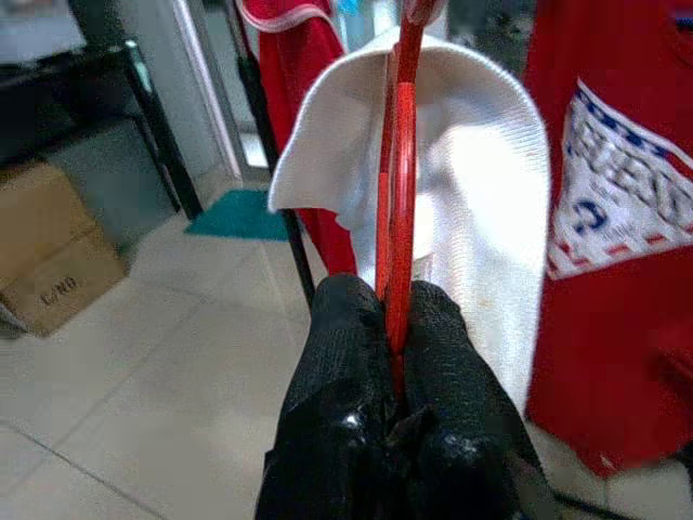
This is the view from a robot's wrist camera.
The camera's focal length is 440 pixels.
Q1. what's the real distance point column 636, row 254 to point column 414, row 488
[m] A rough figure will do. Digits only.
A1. 0.47

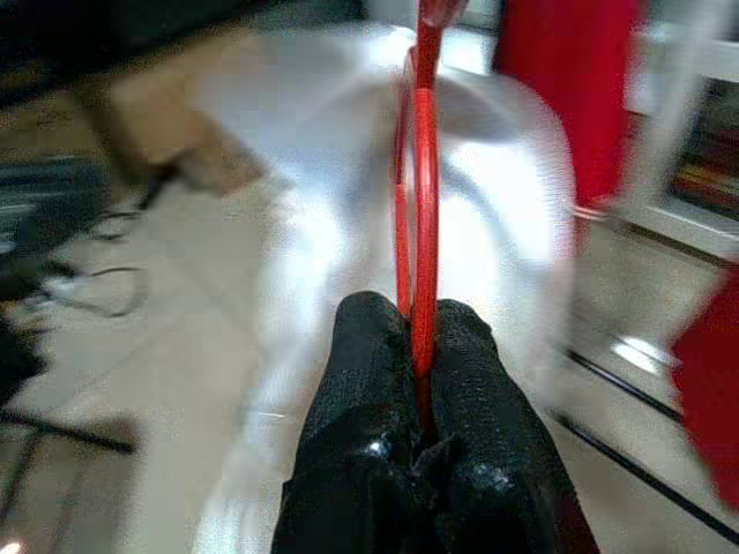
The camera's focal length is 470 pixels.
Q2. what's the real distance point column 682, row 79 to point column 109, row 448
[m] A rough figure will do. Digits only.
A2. 1.34

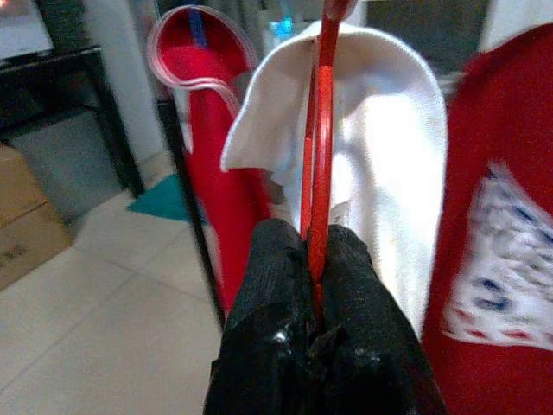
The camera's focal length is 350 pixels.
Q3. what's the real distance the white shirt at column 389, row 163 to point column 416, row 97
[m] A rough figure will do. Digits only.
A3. 0.02

